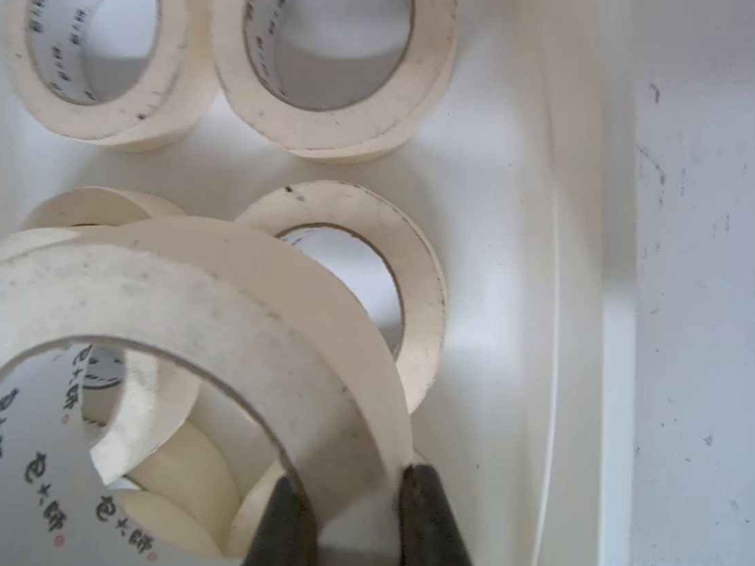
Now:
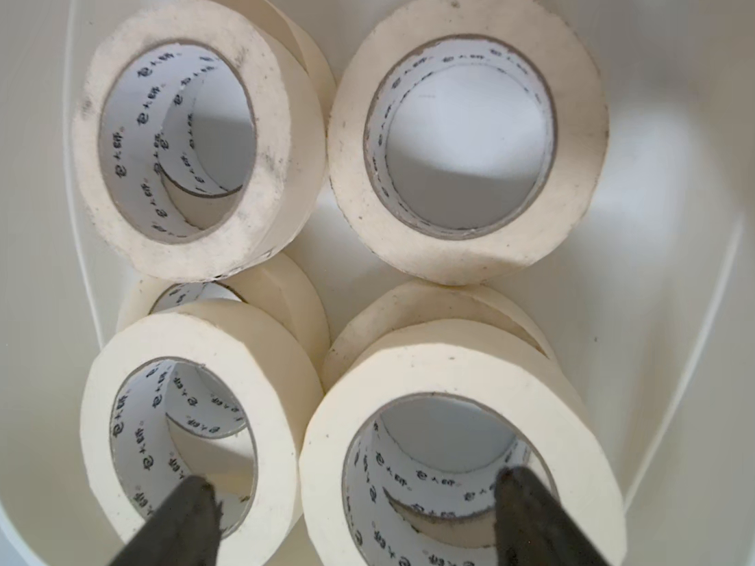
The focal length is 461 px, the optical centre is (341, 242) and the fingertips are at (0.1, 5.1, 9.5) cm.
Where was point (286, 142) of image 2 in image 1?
[153, 356]
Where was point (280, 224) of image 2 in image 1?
[161, 424]
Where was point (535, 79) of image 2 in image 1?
[378, 257]
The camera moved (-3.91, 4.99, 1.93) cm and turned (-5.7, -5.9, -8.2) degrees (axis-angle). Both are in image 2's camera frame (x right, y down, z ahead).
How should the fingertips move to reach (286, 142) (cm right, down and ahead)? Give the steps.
Same point in image 1: (153, 356)
Lens distortion: small, but non-square pixels can throw off triangulation
Estimated depth ≈ 17.9 cm
Right of the camera ≈ -2.1 cm
Down from the camera ≈ -3.6 cm
Offset = (right, down, depth) − fingertips = (-2.1, -3.6, 17.9) − (0.1, 5.1, 9.5) = (-2.2, -8.7, 8.4) cm
If I closed now, would that point be between the fingertips? no
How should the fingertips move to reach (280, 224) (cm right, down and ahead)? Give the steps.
Same point in image 1: (161, 424)
Lens distortion: small, but non-square pixels can throw off triangulation
Estimated depth ≈ 19.2 cm
Right of the camera = (x − centre x) × depth ÷ focal length = (280 − 341) × 19.2 ÷ 461 = -2.5 cm
Down from the camera = (y − centre y) × depth ÷ focal length = (224 − 242) × 19.2 ÷ 461 = -0.7 cm
Offset = (right, down, depth) − fingertips = (-2.5, -0.7, 19.2) − (0.1, 5.1, 9.5) = (-2.6, -5.8, 9.7) cm
If I closed now, would that point be between the fingertips? no
